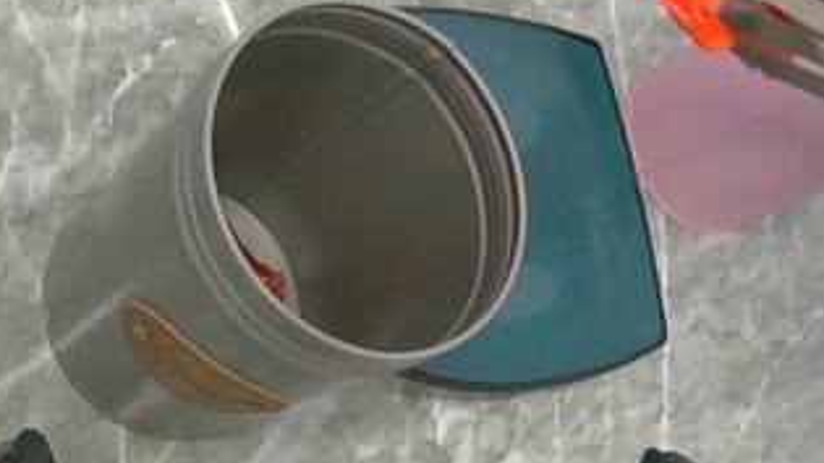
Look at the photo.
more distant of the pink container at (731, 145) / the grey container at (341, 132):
the pink container
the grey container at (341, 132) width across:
9 cm
